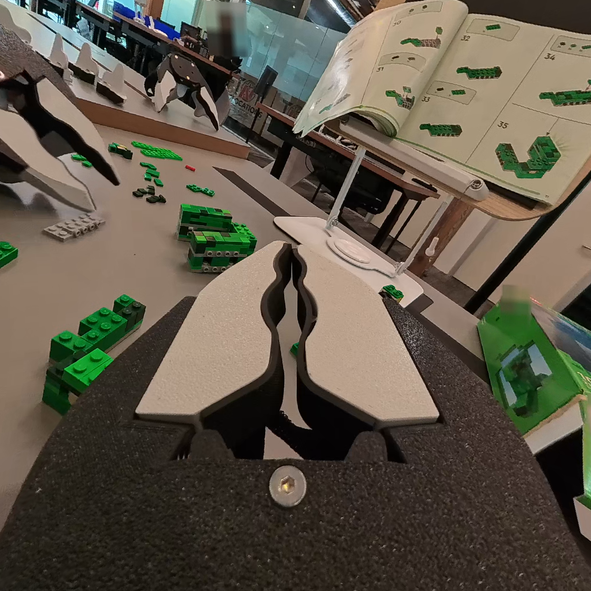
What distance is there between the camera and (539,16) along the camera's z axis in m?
0.326

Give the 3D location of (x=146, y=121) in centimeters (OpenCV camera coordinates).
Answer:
(-25.8, -30.6, 51.3)

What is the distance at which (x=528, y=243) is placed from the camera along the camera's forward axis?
4.120 ft

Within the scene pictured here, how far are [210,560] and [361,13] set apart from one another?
209.33 inches

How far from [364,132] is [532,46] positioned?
196 mm

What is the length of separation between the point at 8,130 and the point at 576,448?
1.469 feet

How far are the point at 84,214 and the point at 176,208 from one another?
104 millimetres

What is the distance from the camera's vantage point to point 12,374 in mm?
145

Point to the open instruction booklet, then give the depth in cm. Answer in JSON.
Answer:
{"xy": [483, 91], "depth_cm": 34.4}

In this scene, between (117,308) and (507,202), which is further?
(507,202)

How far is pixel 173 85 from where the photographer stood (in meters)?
0.595

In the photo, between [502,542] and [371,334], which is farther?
[371,334]

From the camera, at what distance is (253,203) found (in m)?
0.490

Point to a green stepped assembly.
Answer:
[91, 345]

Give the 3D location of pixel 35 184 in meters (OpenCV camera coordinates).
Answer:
(-0.198, -0.087, 0.229)

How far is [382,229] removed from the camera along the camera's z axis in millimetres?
2006

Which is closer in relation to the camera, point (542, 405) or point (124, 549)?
point (124, 549)

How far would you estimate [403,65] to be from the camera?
0.338 m

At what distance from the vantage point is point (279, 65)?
177.42 inches
